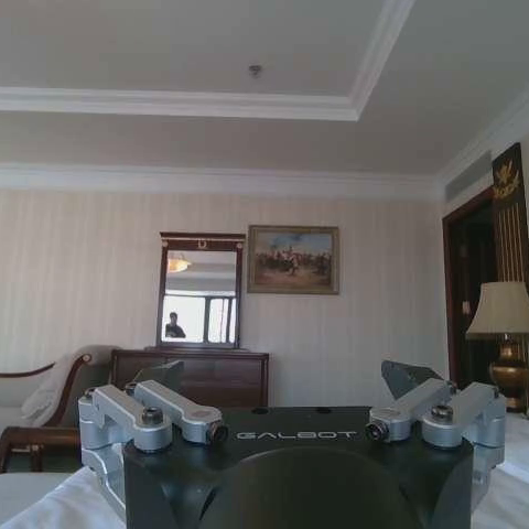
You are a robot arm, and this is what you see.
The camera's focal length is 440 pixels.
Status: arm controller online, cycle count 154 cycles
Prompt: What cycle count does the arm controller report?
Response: 154 cycles

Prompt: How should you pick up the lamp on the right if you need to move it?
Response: Grip its base, not the shade.

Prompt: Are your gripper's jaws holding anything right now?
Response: No, nothing can be seen held in the gripper.

Prompt: need width of the painting @ (292, 259)
Response: approx. 0.82 m

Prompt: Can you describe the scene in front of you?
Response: You are looking across a room with pale striped wallpaper and white ceiling moulding. A dark wooden dresser with a mirror stands against the far wall, next to a framed picture. There is a chair on the left, and a lamp and a doorway on the right.

